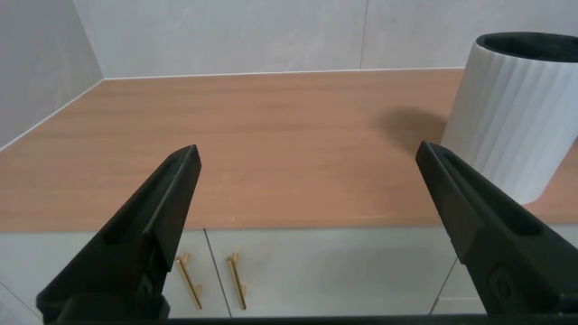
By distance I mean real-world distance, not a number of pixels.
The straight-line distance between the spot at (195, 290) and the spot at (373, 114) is 20.0 in.
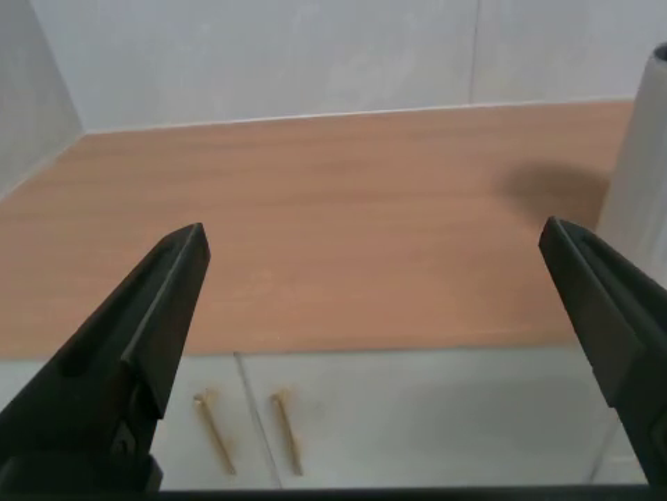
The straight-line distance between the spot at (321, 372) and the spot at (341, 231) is 7.0 in.
